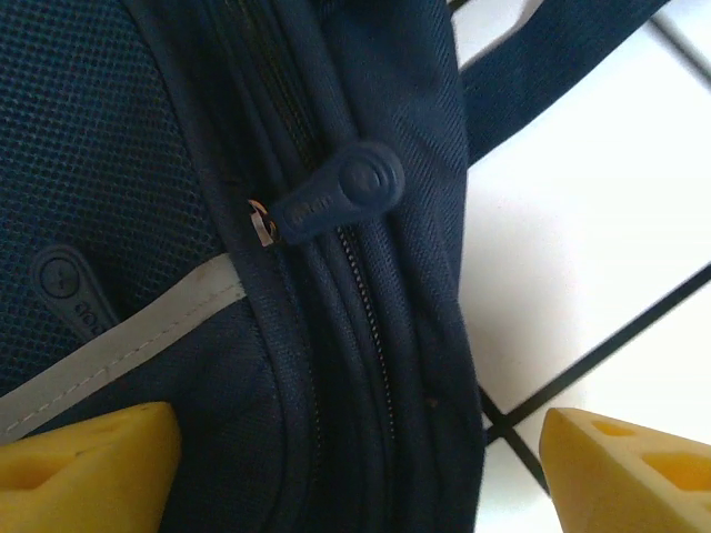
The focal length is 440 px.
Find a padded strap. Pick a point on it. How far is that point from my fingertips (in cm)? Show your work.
Where the fingertips would meet: pixel (359, 429), depth ~ 9.4 cm
Padded strap: pixel (569, 36), depth ~ 11.7 cm
Forward = object depth - fingertip depth = 11.7 - 9.4 = 2.3 cm
Right of the fingertips ~ 5.7 cm
Down from the fingertips ~ -9.7 cm
Total distance = sqrt(forward**2 + right**2 + down**2) = sqrt(2.3**2 + 5.7**2 + (-9.7)**2) = 11.5 cm
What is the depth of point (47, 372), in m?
0.090
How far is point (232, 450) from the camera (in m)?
0.093
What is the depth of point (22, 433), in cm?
8.9
